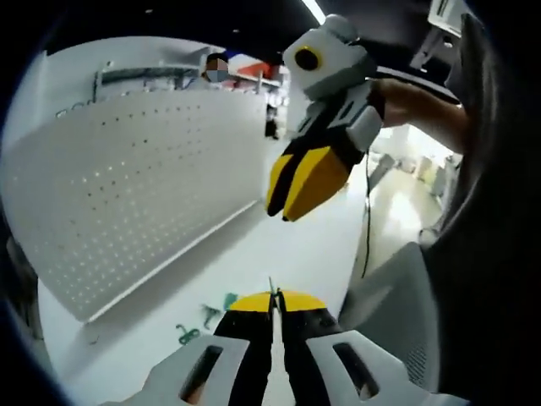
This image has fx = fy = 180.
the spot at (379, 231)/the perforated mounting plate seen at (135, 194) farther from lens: The spot at (379, 231).
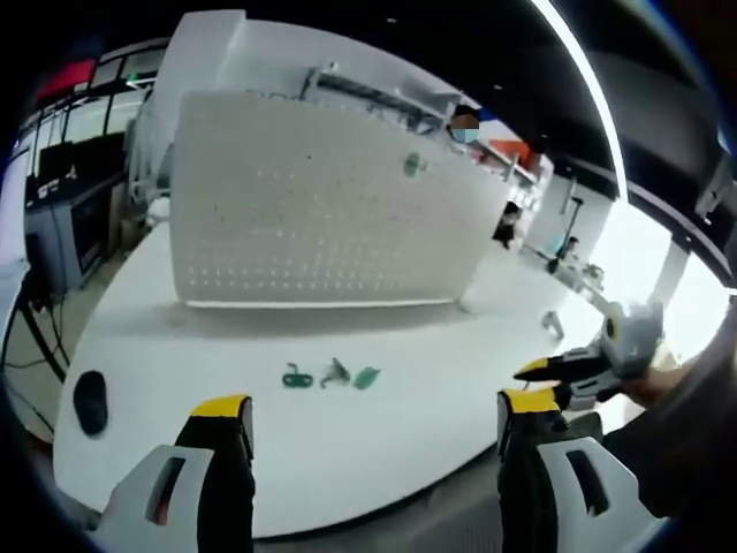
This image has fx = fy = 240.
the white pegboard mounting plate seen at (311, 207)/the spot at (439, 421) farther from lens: The white pegboard mounting plate seen at (311, 207).
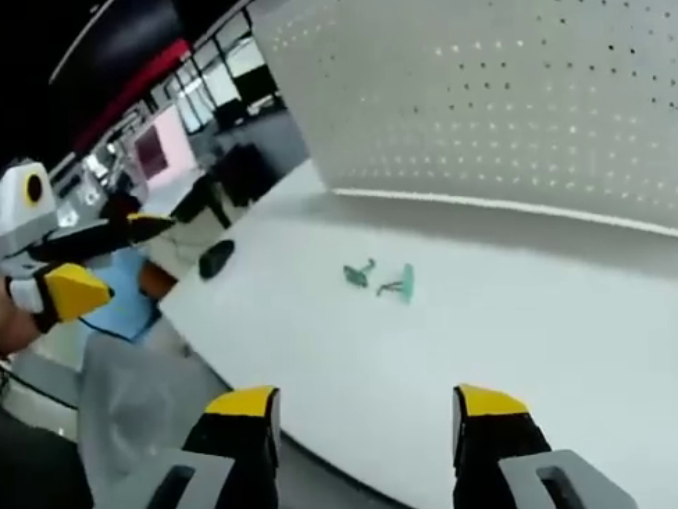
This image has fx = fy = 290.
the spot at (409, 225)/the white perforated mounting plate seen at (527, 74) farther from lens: The spot at (409, 225).
